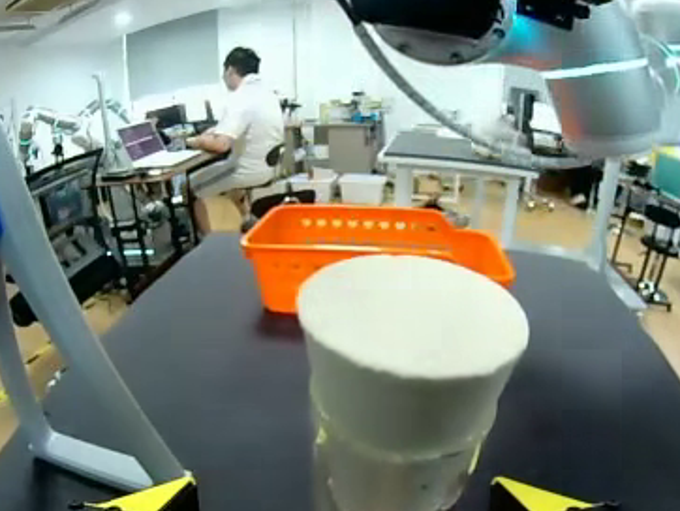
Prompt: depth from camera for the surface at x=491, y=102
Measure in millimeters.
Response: About 4637 mm.

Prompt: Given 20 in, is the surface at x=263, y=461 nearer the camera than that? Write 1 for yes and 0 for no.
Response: 1

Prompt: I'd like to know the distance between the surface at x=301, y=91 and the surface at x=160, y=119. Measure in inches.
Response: roughly 81.9 in

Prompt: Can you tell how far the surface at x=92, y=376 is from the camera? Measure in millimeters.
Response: I'd estimate 182 mm.

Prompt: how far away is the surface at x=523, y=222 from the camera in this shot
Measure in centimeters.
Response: Maybe 331.7 cm.

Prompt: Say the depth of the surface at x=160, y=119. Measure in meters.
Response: Close to 5.193 m.

